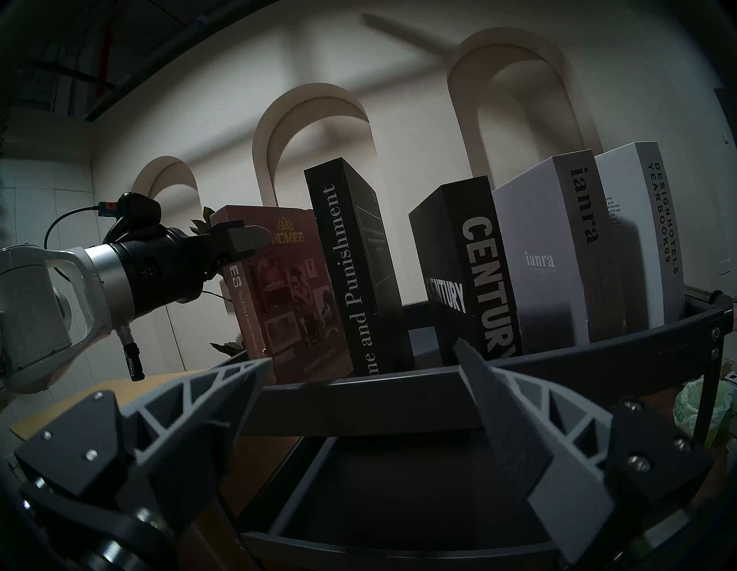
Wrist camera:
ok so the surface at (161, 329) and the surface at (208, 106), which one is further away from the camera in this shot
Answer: The surface at (161, 329)
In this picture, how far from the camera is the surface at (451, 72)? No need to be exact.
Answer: 1.6m
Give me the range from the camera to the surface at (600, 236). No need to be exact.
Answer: 0.2m
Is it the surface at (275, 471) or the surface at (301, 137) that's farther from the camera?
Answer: The surface at (301, 137)
